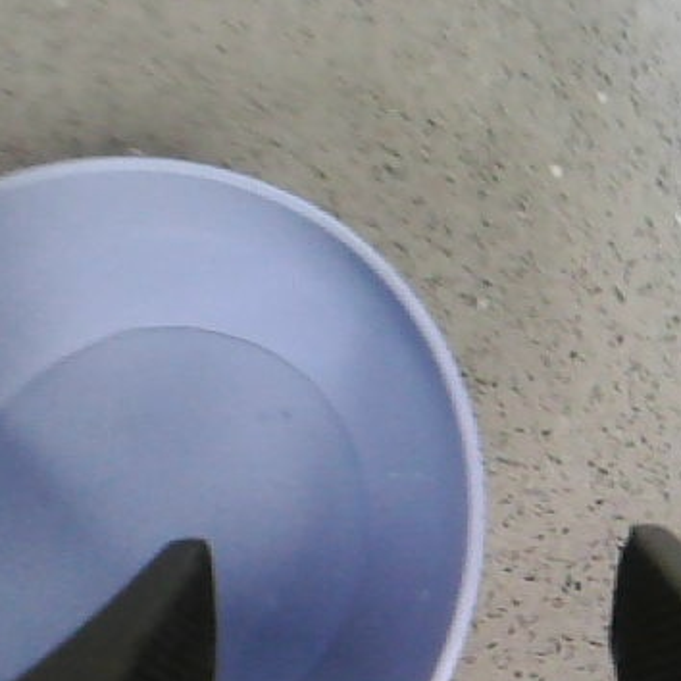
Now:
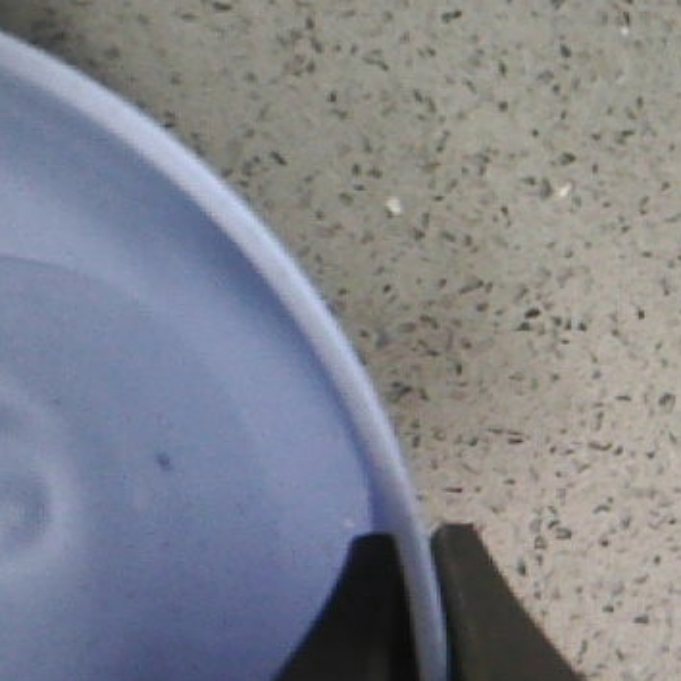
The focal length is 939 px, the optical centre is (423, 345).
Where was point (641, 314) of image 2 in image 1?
[534, 380]
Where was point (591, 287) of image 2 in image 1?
[502, 362]
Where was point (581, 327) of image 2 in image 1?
[495, 386]
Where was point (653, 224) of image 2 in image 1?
[541, 325]
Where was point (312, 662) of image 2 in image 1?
on the gripper
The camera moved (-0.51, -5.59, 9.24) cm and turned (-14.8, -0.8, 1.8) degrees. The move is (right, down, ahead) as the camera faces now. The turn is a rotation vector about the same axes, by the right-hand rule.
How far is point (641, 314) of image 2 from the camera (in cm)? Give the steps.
Match in image 1: (534, 380)
Lens distortion: small
With the camera's turn undone = (534, 380) rotated by (14.8, 0.8, -1.8) degrees = (547, 130)
Disparity in y = 130 - 314 = -184 px
Pixels from centre = 130 - 345 = -215 px
Depth = (focal length · move down - pixels from centre · move ahead) / disparity = (939 · (-5.59) - (-215) · 9.24) / (-184) = (-5249.01 - (-1986.6)) / (-184) = -3262.41 / (-184) = 17.7 cm
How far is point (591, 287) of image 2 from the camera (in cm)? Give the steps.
Match in image 1: (502, 362)
Lens distortion: small
With the camera's turn undone = (502, 362) rotated by (14.8, 0.8, -1.8) degrees = (514, 112)
Disparity in y = 112 - 287 = -175 px
Pixels from centre = 112 - 345 = -233 px
Depth = (focal length · move down - pixels from centre · move ahead) / disparity = (939 · (-5.59) - (-233) · 9.24) / (-175) = (-5249.01 - (-2152.92)) / (-175) = -3096.09 / (-175) = 17.7 cm
